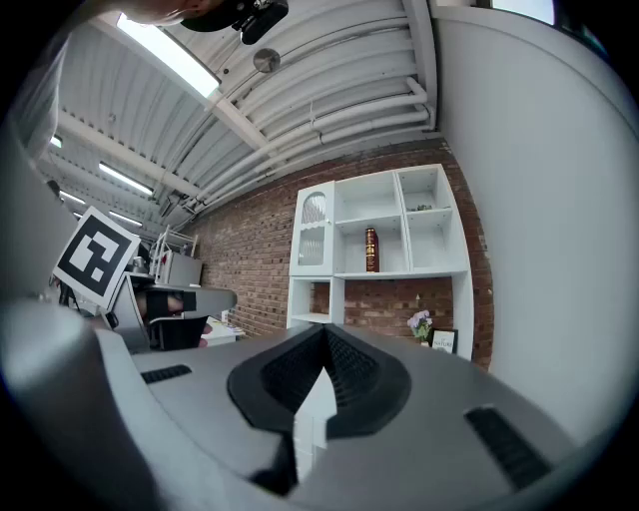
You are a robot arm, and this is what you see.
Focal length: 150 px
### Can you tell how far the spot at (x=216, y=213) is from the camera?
99.5 inches

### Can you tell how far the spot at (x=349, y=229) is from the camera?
37.7 inches

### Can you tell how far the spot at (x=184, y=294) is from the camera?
4.6 inches

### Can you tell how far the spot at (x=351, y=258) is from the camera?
41.1 inches

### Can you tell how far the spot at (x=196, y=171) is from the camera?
80.4 inches

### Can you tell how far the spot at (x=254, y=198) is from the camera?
78.6 inches

